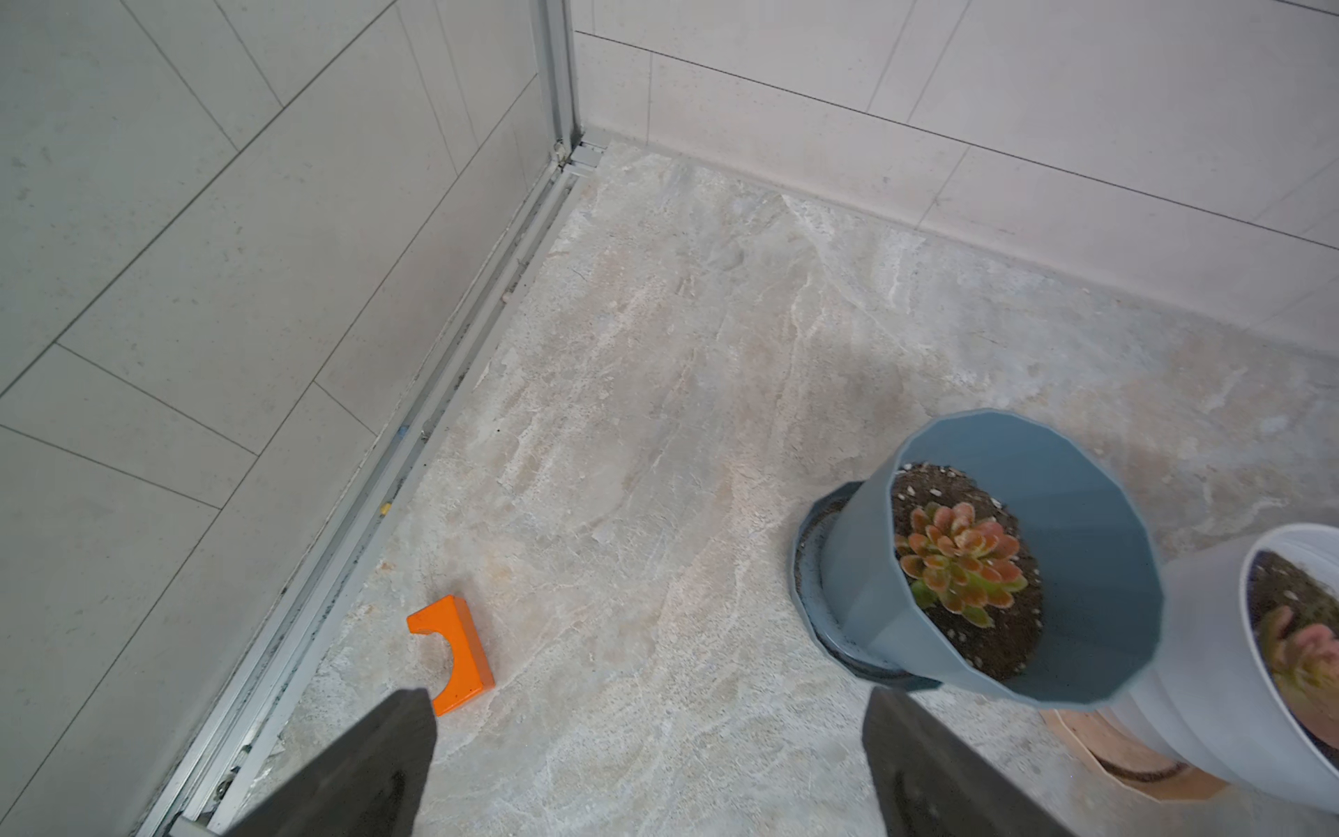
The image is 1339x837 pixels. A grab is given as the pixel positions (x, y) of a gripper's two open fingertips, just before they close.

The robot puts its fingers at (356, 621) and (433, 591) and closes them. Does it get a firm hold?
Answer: No

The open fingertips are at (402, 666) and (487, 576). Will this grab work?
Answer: Yes

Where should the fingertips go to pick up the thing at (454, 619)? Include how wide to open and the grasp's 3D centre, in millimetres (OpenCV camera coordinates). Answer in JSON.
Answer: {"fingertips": [[442, 729], [453, 587]], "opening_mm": 79, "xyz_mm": [-131, 130, 302]}

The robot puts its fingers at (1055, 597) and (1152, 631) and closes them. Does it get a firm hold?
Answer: Yes

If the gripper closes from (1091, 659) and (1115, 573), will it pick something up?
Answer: No

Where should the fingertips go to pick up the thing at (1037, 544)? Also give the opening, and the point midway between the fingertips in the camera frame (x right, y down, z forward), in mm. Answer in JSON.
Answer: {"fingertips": [[904, 422], [954, 528]], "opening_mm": 64, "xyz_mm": [166, 19, 278]}

